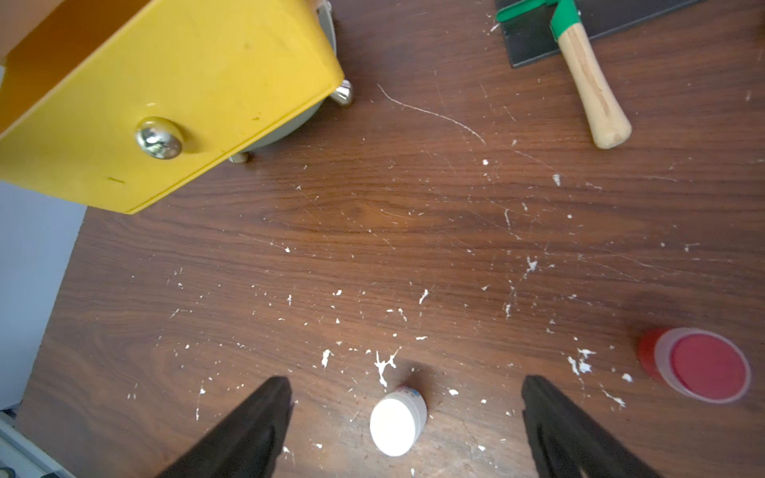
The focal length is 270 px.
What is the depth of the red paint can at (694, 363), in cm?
13.7
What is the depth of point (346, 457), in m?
0.223
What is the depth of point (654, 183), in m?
0.194
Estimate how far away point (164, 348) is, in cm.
32.6
